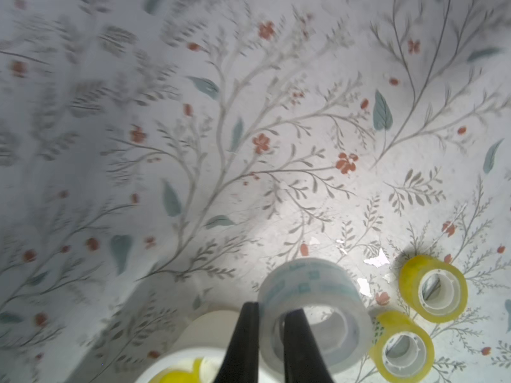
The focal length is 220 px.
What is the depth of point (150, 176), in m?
0.185
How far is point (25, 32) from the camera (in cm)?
18.3
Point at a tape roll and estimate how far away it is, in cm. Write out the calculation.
Pixel: (426, 273)
Edge pixels: (422, 316), (444, 262)
Apparent size = sqrt((444 - 422)**2 + (316 - 262)**2) = 58 px
Physical size ~ 4.4 cm
Depth = focal length * physical size / apparent size = 220 * 4.4 / 58 = 16.7 cm
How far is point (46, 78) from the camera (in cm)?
18.4
